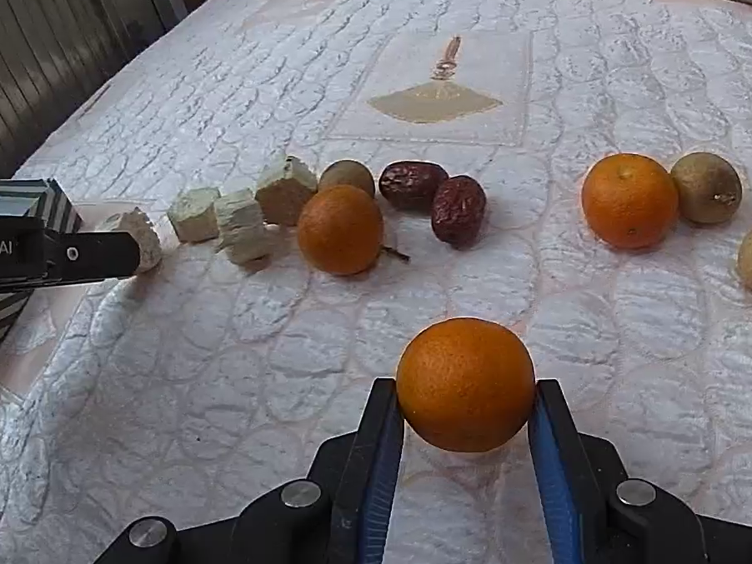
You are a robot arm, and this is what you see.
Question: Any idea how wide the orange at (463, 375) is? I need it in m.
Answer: 0.030 m

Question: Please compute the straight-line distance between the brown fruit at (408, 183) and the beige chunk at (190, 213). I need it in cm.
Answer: 10.5 cm

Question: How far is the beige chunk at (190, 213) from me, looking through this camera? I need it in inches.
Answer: 8.4 in

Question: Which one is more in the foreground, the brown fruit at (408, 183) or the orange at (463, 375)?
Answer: the orange

